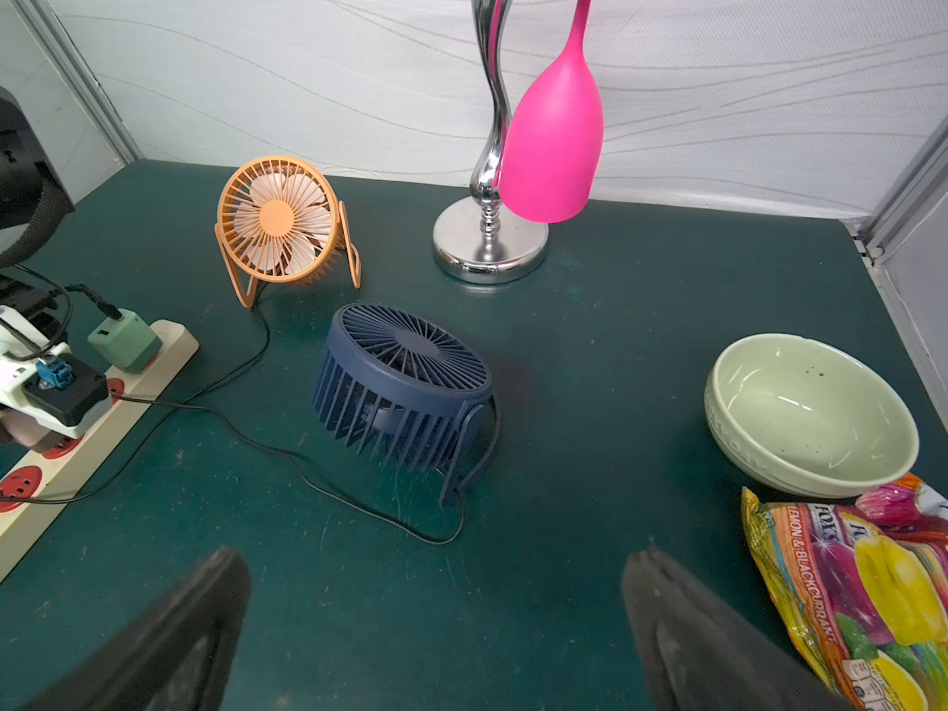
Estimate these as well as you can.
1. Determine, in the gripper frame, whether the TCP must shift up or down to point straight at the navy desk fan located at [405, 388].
It's down.
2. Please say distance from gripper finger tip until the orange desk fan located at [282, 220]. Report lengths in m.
0.411 meters from the fingertips.
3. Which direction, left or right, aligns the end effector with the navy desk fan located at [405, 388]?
Hmm, left.
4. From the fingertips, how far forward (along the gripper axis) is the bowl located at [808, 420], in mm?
Around 198 millimeters forward.
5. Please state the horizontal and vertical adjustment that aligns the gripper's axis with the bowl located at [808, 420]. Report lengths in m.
To center the bowl located at [808, 420] on the tool axis, the gripper moves 0.297 meters right and 0.102 meters down.
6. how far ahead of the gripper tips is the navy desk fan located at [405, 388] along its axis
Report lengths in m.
0.149 meters.
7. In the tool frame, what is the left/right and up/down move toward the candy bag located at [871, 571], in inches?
It's 9.6 inches right and 4.5 inches down in the gripper's frame.
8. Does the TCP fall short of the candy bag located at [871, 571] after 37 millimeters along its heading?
Yes
